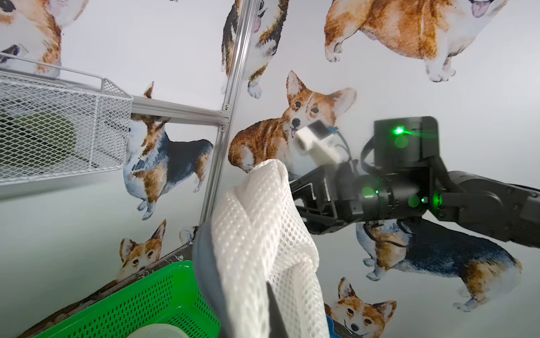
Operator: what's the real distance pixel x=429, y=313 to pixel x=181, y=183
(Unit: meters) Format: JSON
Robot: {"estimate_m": 0.747}
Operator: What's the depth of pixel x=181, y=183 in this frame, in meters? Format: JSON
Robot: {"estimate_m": 0.689}
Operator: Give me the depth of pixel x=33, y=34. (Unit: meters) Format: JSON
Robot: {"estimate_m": 0.299}
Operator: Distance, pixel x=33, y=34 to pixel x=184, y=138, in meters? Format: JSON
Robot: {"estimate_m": 0.370}
